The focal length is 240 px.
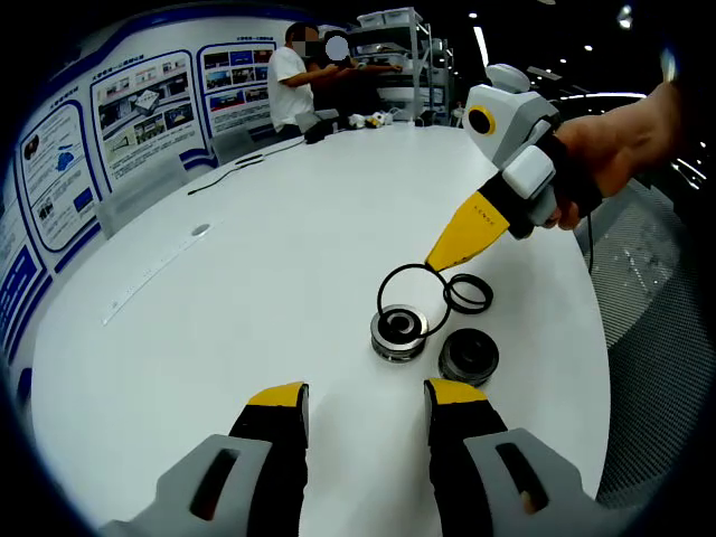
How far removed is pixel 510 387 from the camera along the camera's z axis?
13.4 centimetres

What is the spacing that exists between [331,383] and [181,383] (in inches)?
5.46

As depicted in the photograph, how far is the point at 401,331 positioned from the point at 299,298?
10.6cm

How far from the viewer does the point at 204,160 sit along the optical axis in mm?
1600

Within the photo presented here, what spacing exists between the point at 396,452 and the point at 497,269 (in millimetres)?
205

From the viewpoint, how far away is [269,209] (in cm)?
37.9

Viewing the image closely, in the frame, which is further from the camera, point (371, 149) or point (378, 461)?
point (371, 149)

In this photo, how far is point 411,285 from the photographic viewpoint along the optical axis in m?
0.221

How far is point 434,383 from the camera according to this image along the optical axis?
101 millimetres

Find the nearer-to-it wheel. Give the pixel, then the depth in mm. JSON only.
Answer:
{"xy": [401, 332], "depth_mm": 158}

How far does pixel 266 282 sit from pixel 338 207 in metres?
0.176

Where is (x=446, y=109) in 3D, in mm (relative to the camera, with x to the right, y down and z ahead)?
(1276, -2499, 2784)

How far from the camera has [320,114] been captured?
1.301 meters

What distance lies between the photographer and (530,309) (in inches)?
7.23

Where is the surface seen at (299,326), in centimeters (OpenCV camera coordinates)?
(-5.4, 4.4, 19.4)

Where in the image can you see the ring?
(410, 292)

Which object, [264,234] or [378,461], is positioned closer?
[378,461]

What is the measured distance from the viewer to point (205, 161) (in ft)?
5.291

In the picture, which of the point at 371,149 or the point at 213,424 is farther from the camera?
the point at 371,149
